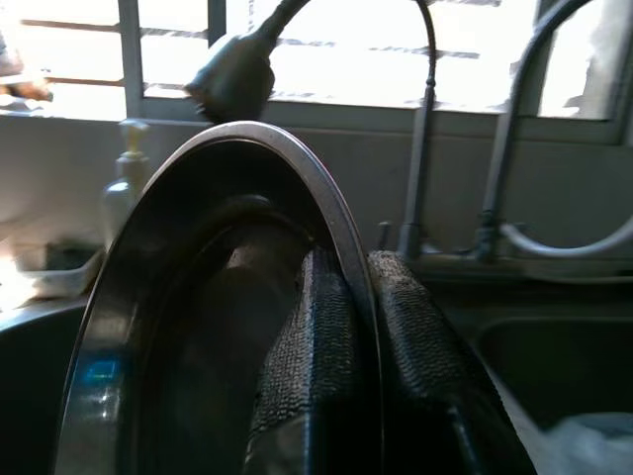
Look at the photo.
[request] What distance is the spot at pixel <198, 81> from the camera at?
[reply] 9.3 inches
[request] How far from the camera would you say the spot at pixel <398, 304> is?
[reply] 2.8 inches
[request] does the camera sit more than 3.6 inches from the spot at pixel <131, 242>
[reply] Yes
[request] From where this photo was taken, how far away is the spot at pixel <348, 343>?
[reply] 2.5 inches
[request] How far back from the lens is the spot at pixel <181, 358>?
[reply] 7.4 inches
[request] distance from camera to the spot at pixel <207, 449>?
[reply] 6.4 inches
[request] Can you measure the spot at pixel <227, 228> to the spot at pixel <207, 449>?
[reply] 3.6 inches
